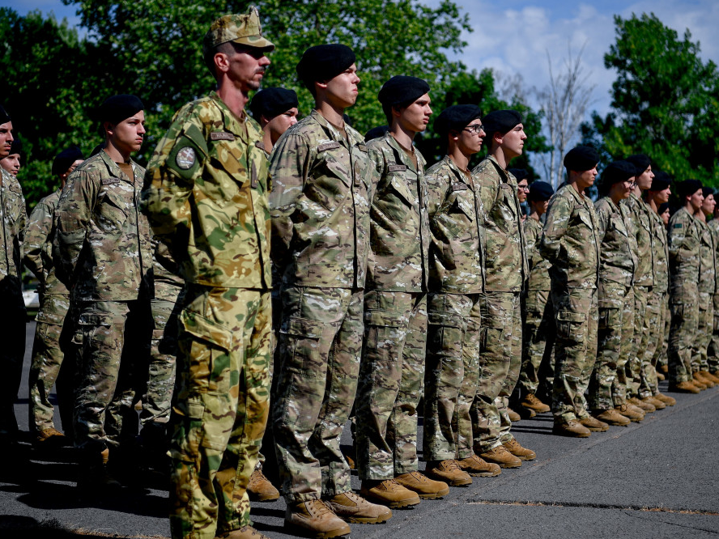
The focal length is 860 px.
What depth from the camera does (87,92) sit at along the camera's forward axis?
27407mm

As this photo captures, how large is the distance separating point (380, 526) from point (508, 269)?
2.41 m

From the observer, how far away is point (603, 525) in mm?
4458

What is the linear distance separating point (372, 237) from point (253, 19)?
1579mm

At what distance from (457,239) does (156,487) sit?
8.46 ft

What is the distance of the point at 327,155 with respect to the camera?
458cm

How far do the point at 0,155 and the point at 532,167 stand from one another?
38454 millimetres

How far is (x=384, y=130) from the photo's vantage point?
7.43 m

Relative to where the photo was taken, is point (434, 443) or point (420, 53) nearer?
point (434, 443)

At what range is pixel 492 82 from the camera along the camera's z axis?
138 feet

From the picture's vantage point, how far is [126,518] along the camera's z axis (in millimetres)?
4740

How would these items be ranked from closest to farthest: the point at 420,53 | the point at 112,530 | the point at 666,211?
the point at 112,530, the point at 666,211, the point at 420,53

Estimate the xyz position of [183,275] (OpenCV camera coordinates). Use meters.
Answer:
(-0.79, 0.03, 3.85)

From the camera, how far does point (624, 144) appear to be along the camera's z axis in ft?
125

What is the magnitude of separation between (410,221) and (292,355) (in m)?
1.24

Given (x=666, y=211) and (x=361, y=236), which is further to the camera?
(x=666, y=211)

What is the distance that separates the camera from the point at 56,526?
455 centimetres

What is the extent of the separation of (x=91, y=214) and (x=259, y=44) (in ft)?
7.74

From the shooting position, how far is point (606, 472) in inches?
228

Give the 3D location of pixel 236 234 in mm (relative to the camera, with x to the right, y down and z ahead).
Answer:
(-542, -155, 3806)

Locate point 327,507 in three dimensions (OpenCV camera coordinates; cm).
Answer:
(-16, 123, 438)

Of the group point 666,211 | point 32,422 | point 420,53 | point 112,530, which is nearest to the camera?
point 112,530

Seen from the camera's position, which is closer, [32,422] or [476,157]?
[32,422]
